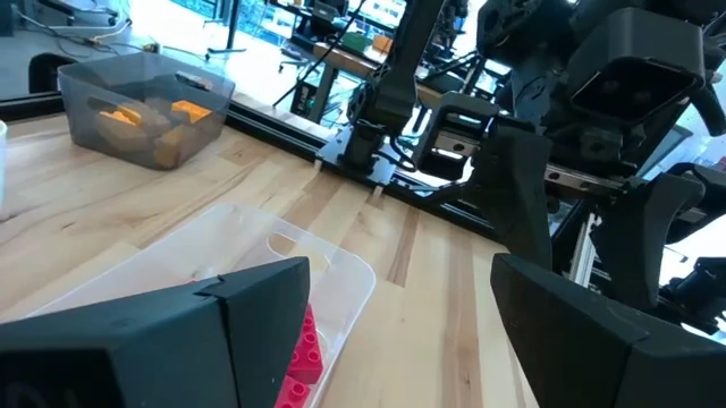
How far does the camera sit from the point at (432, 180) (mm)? 677
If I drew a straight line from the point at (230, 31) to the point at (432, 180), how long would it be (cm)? 436.0
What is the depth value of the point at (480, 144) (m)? 0.217
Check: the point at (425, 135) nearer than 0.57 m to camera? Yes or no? Yes
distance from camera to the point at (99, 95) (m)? 0.394
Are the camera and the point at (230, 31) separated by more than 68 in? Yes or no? Yes
